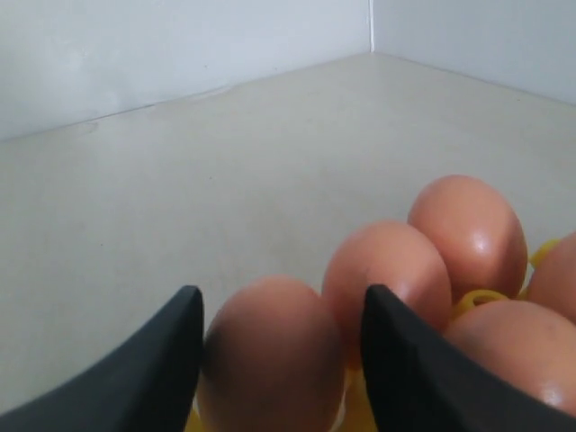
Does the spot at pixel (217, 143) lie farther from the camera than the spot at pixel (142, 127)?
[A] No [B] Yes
A
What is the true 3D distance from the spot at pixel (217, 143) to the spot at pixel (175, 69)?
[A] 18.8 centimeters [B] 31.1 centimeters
A
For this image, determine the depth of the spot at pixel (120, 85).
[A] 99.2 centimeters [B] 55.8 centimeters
B
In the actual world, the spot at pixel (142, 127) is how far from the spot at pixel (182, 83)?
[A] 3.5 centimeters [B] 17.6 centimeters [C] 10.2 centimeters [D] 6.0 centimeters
C
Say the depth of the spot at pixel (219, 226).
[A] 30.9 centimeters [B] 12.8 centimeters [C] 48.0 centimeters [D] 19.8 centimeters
A
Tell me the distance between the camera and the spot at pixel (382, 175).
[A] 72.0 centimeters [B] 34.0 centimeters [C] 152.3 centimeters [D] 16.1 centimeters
B
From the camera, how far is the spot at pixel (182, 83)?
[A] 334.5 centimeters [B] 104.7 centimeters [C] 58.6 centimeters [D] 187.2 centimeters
C
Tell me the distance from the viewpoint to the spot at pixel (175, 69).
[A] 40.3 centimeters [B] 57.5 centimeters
B
